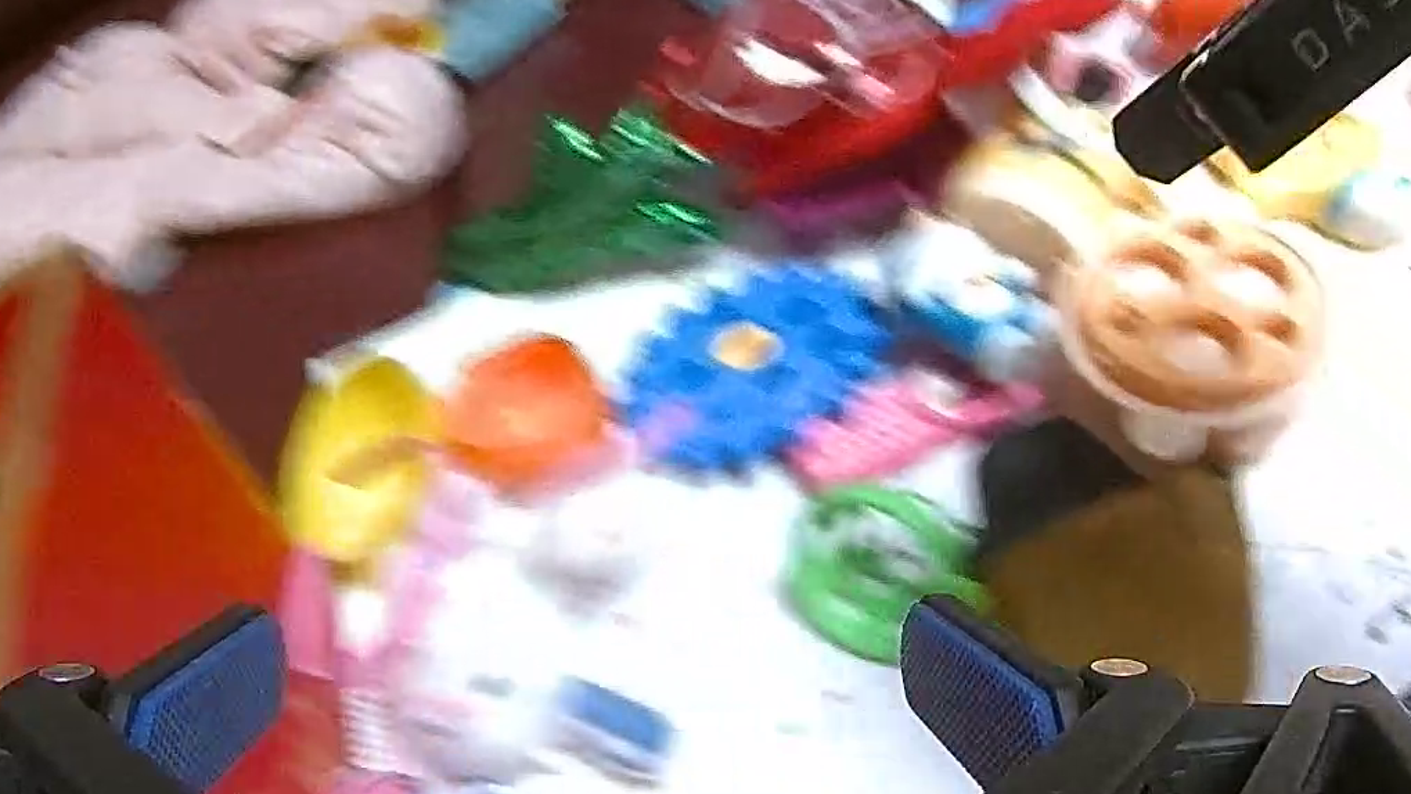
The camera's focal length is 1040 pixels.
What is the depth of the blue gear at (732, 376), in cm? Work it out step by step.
Actual span ≈ 11.5 cm
Edges: (646, 438), (861, 285)
Span in pixels = √((861 − 646)² + (438 − 285)²) = 264 px
Distance from the camera = focal length × actual span / span in pixels = 1040 × 11.5 / 264 = 45.3 cm
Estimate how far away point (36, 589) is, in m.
0.23
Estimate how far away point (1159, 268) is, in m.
0.36
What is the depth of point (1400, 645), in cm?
26.0
